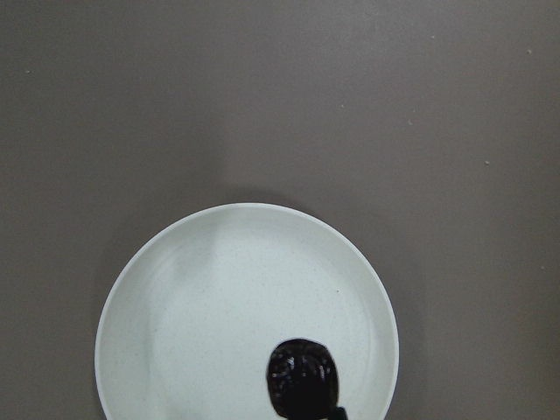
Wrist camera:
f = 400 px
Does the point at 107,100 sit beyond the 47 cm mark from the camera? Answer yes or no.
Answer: No.
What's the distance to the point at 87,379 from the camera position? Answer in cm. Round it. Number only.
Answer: 28
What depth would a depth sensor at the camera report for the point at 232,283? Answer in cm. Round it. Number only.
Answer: 29
